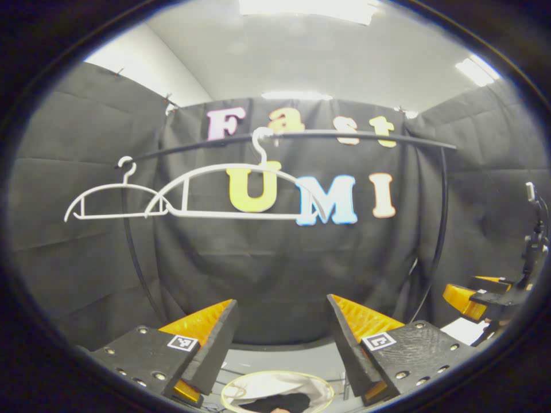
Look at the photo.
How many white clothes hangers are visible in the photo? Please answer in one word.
Two
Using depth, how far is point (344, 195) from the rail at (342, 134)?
723 millimeters
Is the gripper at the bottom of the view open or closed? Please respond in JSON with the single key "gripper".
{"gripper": "open"}
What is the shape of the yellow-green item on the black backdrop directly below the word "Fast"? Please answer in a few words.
The letter U
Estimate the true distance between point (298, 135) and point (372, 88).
2934 millimeters
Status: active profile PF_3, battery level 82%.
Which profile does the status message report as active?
The active profile is PF_3.
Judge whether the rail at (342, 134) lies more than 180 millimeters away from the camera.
yes
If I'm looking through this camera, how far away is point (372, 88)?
1990 millimeters
